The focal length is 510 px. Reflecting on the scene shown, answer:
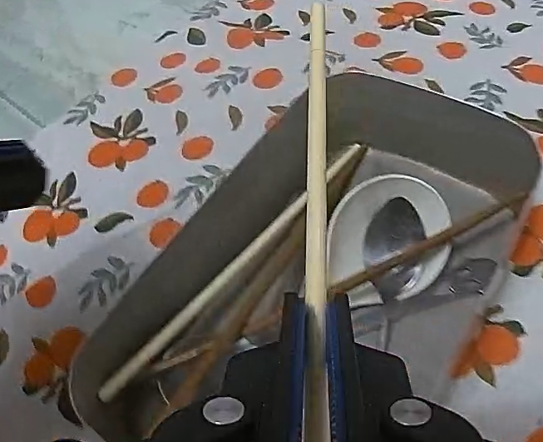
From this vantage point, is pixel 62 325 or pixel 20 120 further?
pixel 20 120

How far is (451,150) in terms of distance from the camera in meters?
0.25

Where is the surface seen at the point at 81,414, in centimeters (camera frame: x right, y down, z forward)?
(-7.3, 7.4, 17.6)

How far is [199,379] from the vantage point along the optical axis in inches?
8.12

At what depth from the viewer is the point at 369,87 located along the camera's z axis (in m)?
0.26

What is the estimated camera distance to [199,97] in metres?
0.35

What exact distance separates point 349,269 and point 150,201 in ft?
0.44

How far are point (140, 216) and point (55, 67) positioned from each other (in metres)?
0.24

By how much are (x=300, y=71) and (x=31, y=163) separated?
0.23 metres

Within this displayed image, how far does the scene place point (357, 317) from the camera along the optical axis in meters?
0.23

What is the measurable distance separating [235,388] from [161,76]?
32.8 centimetres

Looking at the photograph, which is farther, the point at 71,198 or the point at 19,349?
the point at 71,198

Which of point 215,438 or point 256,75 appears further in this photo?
point 256,75

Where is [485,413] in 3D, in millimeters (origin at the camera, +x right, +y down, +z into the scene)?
(89, 84, 195)

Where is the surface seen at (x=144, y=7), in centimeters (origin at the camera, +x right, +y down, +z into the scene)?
(-13.1, -21.0, 47.0)

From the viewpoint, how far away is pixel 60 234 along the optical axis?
0.30 metres

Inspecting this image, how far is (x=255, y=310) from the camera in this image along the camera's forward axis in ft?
0.74

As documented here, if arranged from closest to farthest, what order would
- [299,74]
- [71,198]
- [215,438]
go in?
[215,438], [71,198], [299,74]

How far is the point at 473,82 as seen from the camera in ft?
1.02

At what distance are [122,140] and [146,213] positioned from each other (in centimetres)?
7.4

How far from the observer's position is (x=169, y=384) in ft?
0.70

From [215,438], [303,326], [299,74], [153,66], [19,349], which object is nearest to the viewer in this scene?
[215,438]

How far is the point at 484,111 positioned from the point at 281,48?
7.57 inches
